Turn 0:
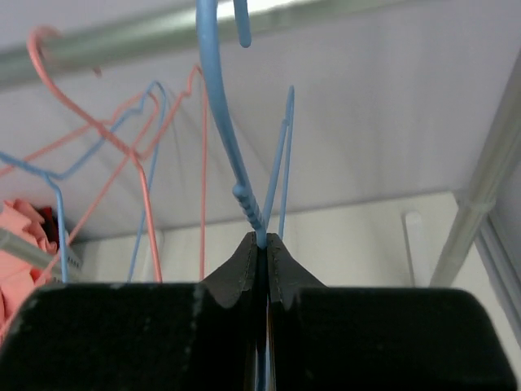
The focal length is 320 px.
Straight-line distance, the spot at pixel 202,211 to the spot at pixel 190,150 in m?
0.174 m
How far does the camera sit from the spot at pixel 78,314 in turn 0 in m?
0.036 m
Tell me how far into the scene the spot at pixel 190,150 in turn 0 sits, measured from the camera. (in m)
0.555 m
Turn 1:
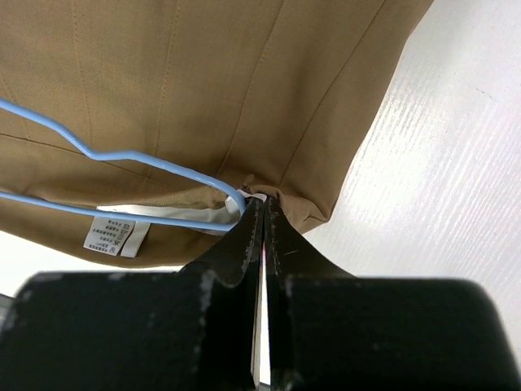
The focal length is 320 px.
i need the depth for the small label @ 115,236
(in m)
0.243 m
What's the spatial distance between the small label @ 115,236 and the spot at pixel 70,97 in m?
0.102 m
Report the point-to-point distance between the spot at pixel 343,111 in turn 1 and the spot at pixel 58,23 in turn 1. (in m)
0.181 m
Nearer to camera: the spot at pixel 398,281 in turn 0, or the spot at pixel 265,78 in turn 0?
the spot at pixel 265,78 in turn 0
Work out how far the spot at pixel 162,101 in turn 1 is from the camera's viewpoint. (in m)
0.205 m
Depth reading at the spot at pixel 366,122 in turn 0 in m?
0.512 m
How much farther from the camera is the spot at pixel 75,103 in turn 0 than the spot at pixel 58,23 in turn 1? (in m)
0.273 m
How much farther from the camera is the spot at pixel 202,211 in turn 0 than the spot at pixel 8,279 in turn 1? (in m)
0.395 m
